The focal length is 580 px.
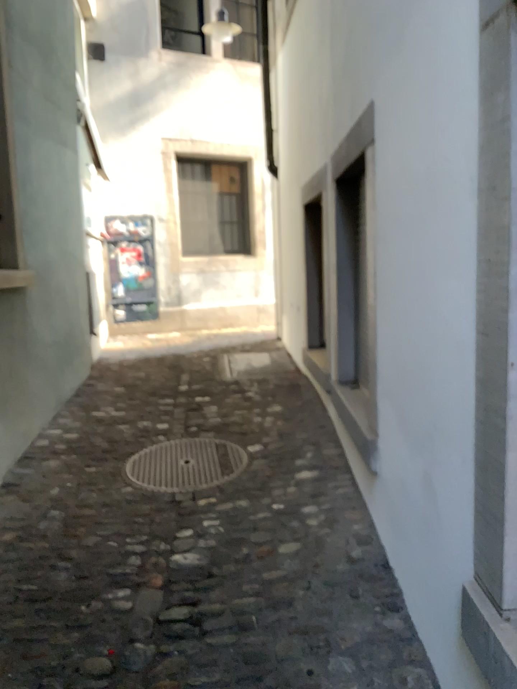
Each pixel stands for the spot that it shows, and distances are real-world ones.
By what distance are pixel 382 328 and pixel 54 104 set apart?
138 inches

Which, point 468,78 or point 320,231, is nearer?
point 468,78

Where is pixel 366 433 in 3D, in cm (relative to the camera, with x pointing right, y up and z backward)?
(45, -38, -245)

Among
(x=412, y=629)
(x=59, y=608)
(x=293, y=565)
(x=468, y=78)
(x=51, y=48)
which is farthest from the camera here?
(x=51, y=48)

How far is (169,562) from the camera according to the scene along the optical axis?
89.6 inches

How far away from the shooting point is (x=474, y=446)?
49.0 inches

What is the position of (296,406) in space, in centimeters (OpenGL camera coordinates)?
(26, -45, -409)

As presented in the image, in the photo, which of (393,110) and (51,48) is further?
(51,48)

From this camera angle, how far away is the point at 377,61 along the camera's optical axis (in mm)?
2031

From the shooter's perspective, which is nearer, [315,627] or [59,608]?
[315,627]

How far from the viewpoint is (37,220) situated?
3918mm

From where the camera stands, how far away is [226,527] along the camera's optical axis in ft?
8.28

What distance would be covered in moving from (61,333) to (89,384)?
613 millimetres

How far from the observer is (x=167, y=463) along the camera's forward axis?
325 centimetres

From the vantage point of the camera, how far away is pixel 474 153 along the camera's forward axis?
3.88 ft

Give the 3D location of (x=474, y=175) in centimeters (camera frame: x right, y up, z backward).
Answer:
(44, 34, -119)

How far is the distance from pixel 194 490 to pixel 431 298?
5.95 ft

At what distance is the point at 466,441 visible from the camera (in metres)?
1.31

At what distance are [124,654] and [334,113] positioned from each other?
2.60 meters

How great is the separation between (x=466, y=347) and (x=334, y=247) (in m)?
2.20

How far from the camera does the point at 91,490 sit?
293 centimetres

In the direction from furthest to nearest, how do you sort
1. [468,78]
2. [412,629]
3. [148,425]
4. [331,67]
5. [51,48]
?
[51,48], [148,425], [331,67], [412,629], [468,78]

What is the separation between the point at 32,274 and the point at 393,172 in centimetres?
242
